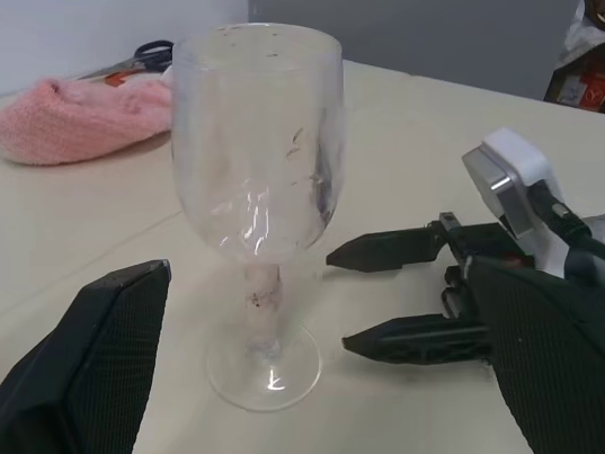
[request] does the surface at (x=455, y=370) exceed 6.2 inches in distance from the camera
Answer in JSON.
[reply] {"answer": true}
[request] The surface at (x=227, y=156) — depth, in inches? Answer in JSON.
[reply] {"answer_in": 6.3}
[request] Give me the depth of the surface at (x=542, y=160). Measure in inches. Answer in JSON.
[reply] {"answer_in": 8.4}
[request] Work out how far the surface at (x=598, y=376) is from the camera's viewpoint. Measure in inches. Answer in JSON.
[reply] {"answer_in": 2.6}
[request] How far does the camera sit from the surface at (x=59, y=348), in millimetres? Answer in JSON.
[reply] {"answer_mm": 62}
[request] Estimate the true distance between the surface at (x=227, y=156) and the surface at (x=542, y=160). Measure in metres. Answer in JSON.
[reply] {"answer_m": 0.149}
